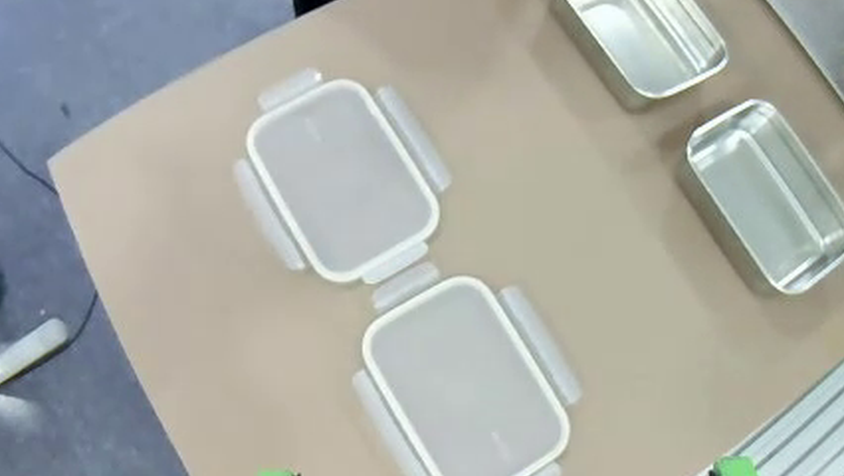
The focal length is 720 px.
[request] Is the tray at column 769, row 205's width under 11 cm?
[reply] nope
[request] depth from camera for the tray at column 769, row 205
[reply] 72 cm
